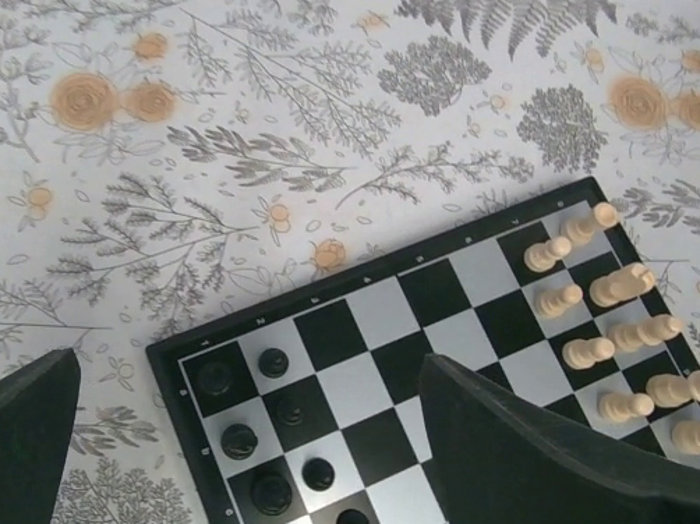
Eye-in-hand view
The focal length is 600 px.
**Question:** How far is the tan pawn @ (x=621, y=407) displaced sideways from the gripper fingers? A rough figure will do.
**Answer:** Looks like 7 in to the right.

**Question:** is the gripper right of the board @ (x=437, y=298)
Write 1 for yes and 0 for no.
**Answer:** 0

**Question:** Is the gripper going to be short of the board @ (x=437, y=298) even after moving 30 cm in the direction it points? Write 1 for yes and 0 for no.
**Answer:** 0

